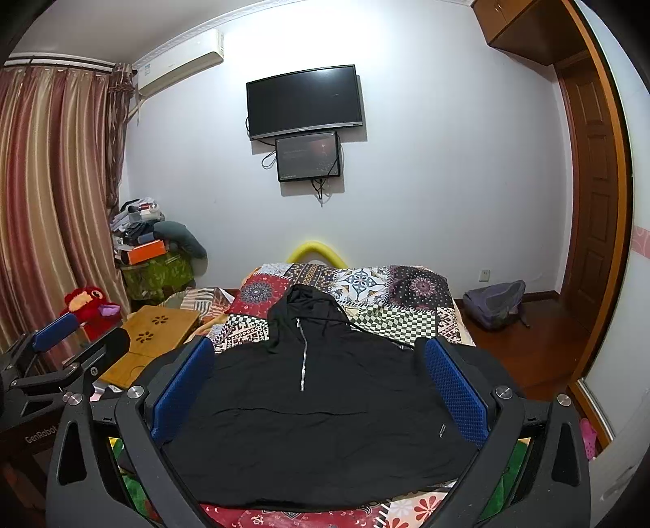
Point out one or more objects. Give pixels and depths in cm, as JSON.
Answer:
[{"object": "black hoodie", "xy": [316, 414], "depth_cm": 36.9}, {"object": "patchwork bed", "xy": [406, 301], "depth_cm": 75.1}]

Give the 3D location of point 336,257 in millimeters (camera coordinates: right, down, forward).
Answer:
(127, -76, 1617)

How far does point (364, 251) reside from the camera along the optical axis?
1.586 metres

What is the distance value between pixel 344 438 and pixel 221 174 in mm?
1681

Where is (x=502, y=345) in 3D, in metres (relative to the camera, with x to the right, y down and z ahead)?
(1.080, 0.443, 1.105)

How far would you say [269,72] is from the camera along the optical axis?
4.125ft

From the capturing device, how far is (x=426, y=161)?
52.11 inches

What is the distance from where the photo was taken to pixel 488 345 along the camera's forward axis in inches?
44.74

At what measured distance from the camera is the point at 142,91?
128.2 cm

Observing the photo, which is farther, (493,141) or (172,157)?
(172,157)

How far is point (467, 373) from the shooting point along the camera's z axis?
3.04 inches

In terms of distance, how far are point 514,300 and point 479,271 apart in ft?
1.190

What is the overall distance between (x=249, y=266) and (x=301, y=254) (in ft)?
1.329

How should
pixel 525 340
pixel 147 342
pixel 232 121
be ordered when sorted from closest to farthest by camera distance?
pixel 147 342 < pixel 525 340 < pixel 232 121

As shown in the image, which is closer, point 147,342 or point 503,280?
point 147,342

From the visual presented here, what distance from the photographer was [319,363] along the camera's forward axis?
49.3 cm

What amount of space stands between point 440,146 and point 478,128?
33.0 cm

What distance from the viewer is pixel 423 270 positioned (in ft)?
2.882
